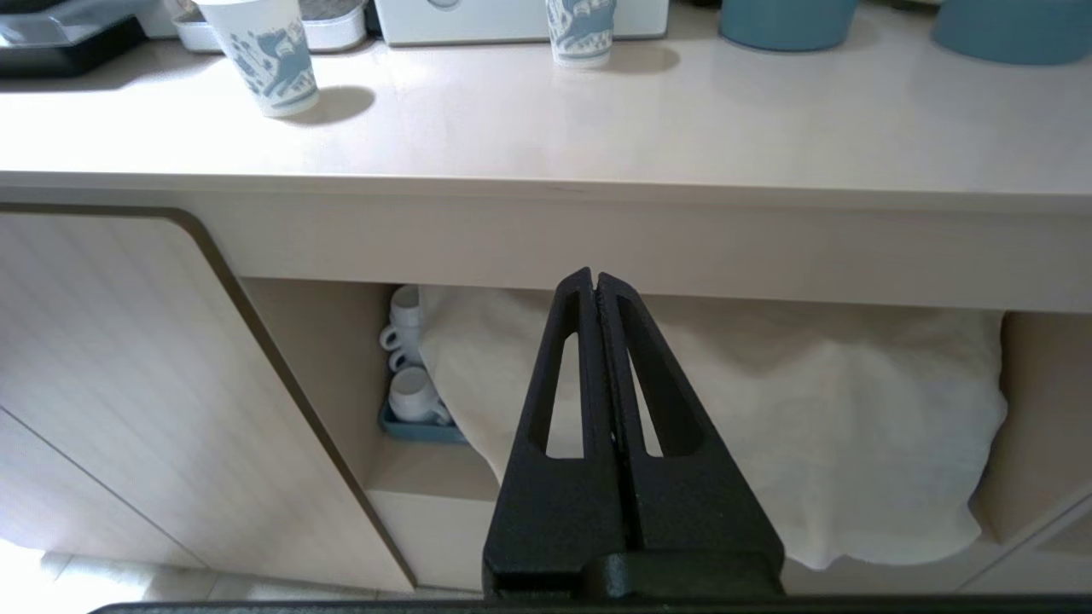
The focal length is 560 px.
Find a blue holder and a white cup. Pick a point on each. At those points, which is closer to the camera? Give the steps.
Blue holder: pixel (768, 24), depth ≈ 49.2 cm
White cup: pixel (415, 397), depth ≈ 76.1 cm
Compare the depths: 49.2 < 76.1
Answer: blue holder
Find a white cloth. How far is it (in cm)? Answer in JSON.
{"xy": [850, 397], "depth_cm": 62.4}
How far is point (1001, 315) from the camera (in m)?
0.641
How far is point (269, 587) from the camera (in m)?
1.051
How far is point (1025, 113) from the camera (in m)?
0.401
